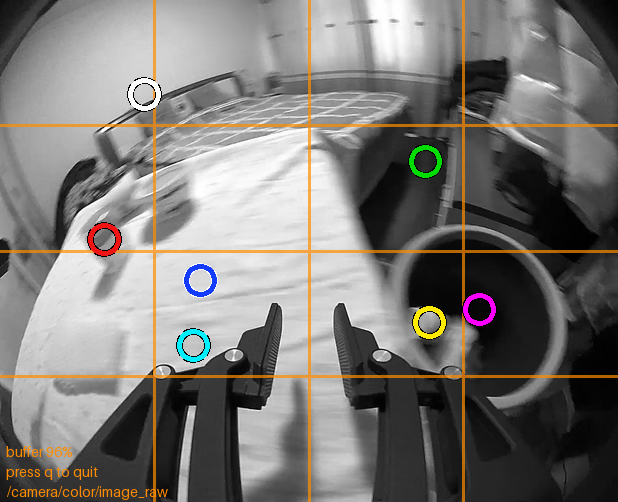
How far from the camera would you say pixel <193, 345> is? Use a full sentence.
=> The depth at pixel <193, 345> is 16 cm.
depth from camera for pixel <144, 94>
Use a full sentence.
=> In this image, the depth of pixel <144, 94> is roughly 162 cm.
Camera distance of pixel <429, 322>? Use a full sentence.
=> The z-distance from the camera to pixel <429, 322> is 24 cm.
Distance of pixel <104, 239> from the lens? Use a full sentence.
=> From the lens, pixel <104, 239> is about 21 cm away.
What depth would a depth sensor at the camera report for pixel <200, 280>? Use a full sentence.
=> The estimated depth of pixel <200, 280> from the camera is 21 cm.
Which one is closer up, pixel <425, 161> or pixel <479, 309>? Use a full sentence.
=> Comparing pixel <425, 161> with pixel <479, 309>, the nearer to the camera is pixel <479, 309>.
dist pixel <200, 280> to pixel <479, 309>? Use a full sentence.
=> The estimated distance from pixel <479, 309> to pixel <200, 280> is 38 cm.
